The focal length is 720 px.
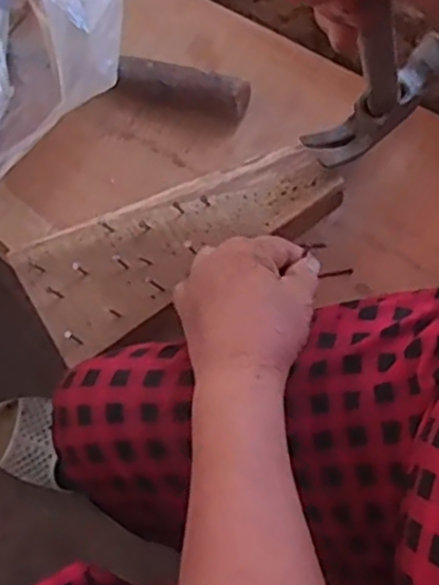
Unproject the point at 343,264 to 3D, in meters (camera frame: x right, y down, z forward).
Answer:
(0.094, -0.021, 0.539)

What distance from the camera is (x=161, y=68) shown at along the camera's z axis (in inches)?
22.31

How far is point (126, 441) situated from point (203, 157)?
247mm

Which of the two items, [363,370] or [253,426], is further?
[363,370]

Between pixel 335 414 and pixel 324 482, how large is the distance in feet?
0.132

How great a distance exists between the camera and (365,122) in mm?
492

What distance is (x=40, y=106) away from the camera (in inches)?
23.84

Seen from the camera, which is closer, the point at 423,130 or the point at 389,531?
the point at 389,531

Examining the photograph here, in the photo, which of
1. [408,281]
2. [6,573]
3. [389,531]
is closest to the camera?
[389,531]

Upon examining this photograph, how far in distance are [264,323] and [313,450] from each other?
0.080 metres

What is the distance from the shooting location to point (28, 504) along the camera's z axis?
0.921 m

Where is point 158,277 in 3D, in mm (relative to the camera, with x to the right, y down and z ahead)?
(-44, -11, 522)

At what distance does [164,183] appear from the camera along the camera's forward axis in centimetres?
58.4

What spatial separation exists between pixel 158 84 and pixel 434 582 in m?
0.416

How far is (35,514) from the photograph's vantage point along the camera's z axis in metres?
0.921

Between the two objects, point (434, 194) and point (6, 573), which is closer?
point (434, 194)

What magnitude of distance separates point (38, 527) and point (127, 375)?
1.791ft

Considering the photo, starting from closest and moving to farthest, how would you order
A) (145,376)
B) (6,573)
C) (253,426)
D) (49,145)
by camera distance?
(253,426)
(145,376)
(49,145)
(6,573)

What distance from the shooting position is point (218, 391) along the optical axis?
0.369m

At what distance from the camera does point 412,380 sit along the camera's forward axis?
382mm

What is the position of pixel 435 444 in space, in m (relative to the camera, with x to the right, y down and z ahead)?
(0.098, 0.068, 0.324)

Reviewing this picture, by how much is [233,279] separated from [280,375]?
61 millimetres

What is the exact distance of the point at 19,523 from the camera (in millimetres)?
912
